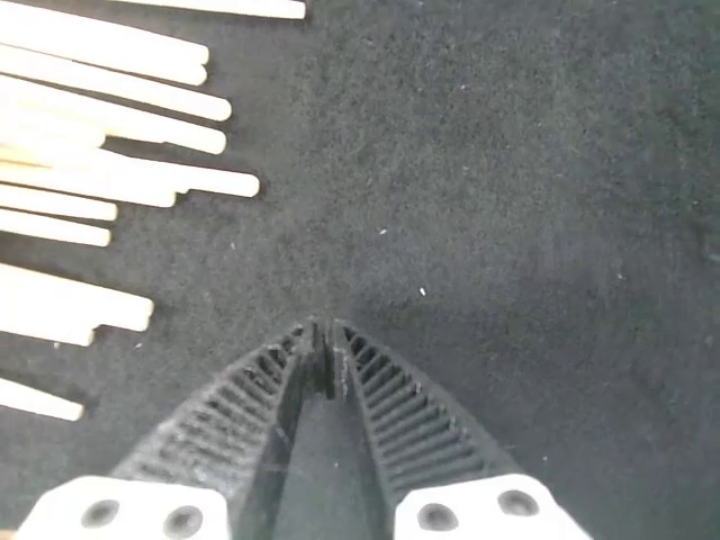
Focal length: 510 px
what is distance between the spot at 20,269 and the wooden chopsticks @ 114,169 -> about 4 centimetres
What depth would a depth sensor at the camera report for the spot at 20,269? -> about 15 centimetres
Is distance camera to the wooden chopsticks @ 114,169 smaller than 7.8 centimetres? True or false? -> false
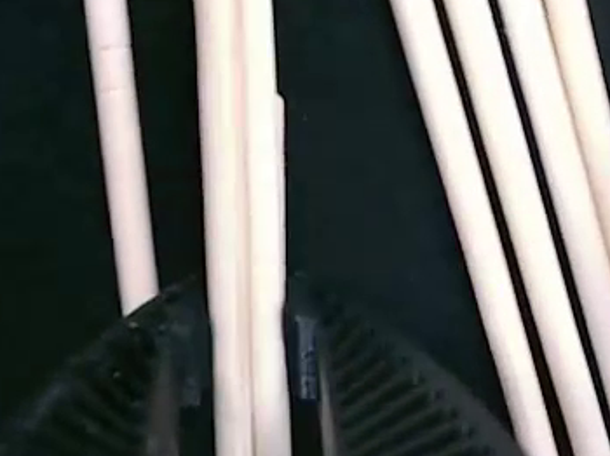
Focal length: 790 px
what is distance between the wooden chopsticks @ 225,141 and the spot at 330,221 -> about 2 centimetres
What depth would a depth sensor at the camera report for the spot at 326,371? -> about 11 centimetres
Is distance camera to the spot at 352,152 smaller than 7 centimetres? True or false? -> false
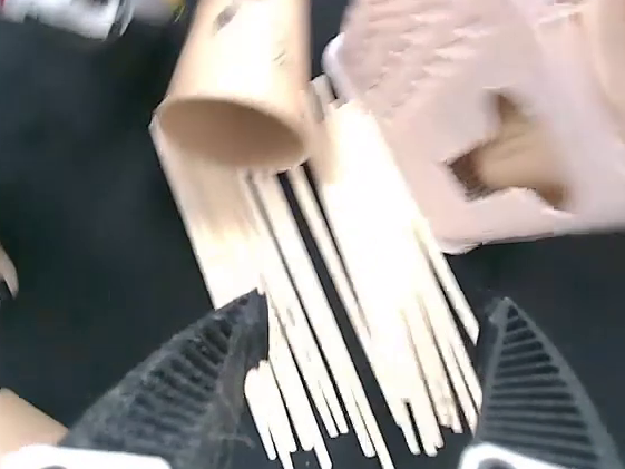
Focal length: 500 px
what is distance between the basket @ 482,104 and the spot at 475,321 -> about 15 centimetres
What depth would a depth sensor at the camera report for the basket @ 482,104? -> about 19 centimetres
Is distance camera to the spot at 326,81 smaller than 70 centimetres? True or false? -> true
